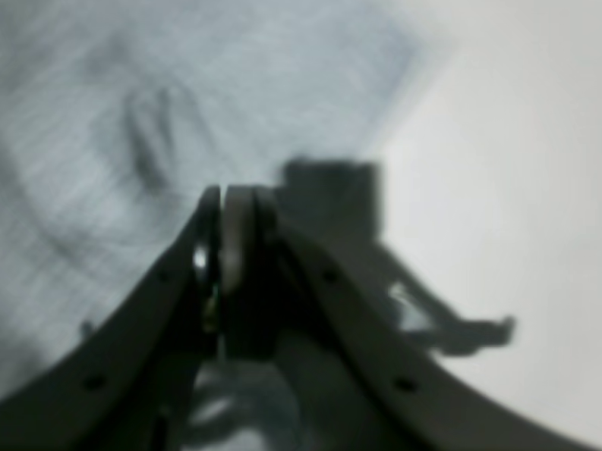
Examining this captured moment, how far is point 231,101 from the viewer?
0.509ft

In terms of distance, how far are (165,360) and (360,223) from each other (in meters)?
0.118

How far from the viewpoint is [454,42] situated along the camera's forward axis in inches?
6.55

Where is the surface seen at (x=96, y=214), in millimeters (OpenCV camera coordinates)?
(-81, -4, 154)

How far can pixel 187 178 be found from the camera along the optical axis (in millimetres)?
158

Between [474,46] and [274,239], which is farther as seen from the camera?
[474,46]

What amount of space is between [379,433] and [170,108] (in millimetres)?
132

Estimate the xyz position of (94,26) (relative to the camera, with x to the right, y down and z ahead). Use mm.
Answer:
(-74, -72, 141)

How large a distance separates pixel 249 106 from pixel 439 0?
3.15 inches

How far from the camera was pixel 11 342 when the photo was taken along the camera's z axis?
0.158m

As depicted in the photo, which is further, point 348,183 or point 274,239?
point 348,183

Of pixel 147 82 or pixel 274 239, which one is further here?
pixel 147 82

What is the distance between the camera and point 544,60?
174 millimetres

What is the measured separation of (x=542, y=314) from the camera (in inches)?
7.65

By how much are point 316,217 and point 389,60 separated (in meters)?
0.065

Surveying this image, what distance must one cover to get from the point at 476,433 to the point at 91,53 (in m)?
0.158

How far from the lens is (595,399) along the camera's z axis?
8.15 inches

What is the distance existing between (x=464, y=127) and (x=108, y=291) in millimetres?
156

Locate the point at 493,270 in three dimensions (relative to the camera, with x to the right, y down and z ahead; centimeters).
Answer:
(7.9, 1.9, 18.7)

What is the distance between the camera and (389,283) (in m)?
0.181

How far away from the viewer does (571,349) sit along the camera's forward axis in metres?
0.200
